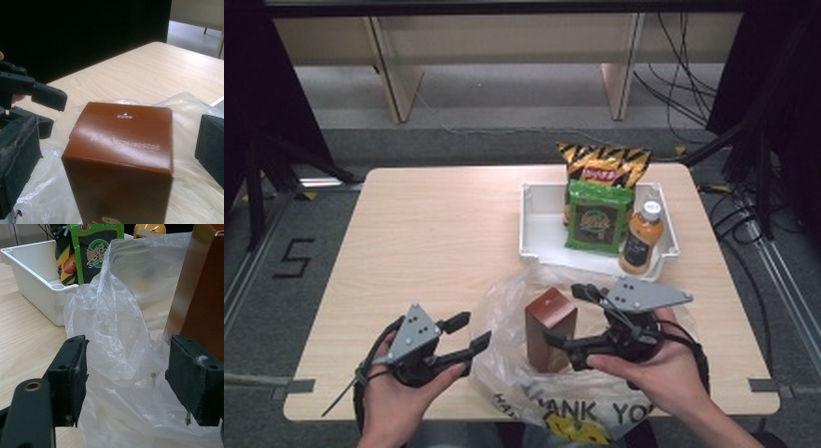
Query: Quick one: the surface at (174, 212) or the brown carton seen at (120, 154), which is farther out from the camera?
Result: surface at (174, 212)
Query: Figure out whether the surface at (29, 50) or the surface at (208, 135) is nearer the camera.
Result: surface at (208, 135)
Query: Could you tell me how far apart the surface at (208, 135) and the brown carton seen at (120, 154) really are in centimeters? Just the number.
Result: 4.0
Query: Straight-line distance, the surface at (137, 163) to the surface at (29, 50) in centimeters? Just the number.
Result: 127.1
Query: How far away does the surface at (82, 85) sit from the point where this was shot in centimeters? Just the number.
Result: 51.9
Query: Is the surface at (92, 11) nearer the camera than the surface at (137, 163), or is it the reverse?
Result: surface at (137, 163)
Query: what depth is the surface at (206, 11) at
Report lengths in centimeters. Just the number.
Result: 162.5
